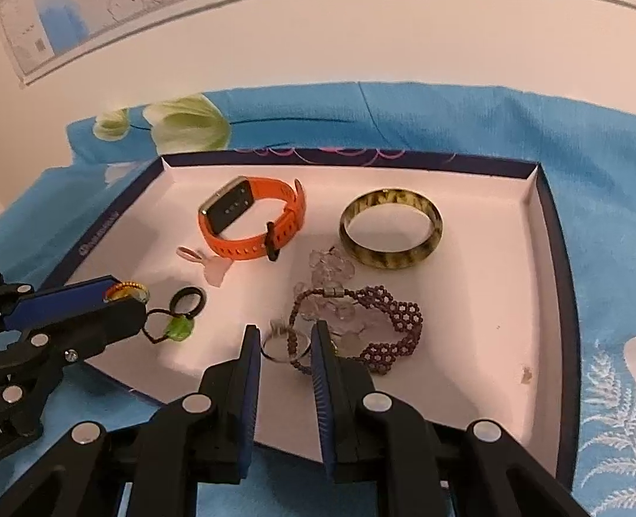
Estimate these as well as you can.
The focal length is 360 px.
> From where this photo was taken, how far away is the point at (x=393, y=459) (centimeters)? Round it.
That's 6 centimeters.
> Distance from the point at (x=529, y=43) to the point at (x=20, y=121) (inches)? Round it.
Just about 33 inches.
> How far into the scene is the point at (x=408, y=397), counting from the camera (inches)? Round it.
Somewhere near 6 inches.
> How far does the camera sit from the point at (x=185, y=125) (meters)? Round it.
It's 0.36 meters away.
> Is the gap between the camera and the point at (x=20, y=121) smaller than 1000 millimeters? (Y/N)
Y
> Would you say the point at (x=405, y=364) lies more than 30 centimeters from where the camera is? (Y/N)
N
